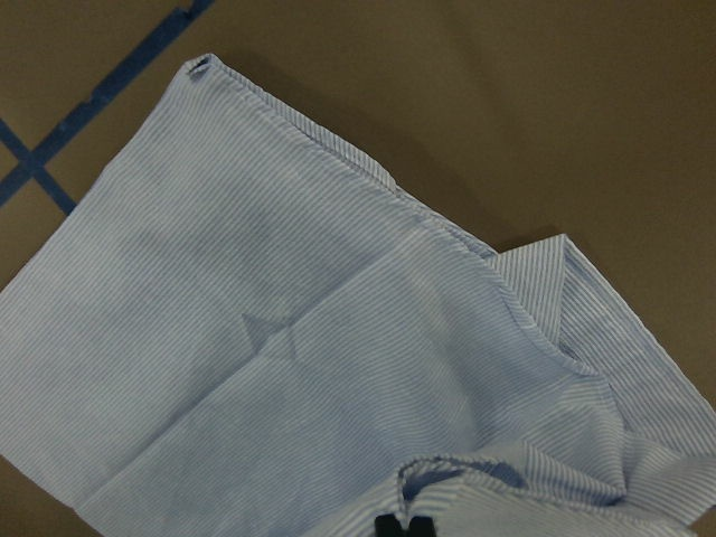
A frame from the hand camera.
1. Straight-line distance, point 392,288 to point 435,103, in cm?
Roughly 9.1 cm.
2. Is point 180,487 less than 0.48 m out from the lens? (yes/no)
Yes.
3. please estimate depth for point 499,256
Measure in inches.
It's roughly 9.9 in from the lens.
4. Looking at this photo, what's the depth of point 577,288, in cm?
Roughly 26.0 cm from the viewpoint.
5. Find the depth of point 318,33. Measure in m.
I'd say 0.244 m.
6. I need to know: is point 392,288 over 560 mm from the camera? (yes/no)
No.
